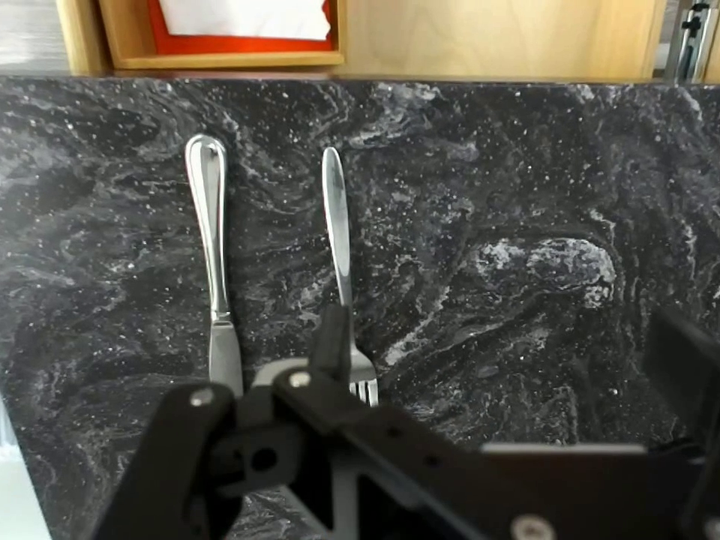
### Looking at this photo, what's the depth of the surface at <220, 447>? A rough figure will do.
100 millimeters

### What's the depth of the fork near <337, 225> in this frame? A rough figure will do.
322 millimeters

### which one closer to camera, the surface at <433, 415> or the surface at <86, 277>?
the surface at <86, 277>

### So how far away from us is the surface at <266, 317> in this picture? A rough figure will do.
349 millimeters

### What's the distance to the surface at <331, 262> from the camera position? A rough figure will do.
335 millimeters

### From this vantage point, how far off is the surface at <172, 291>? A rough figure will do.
340 millimeters

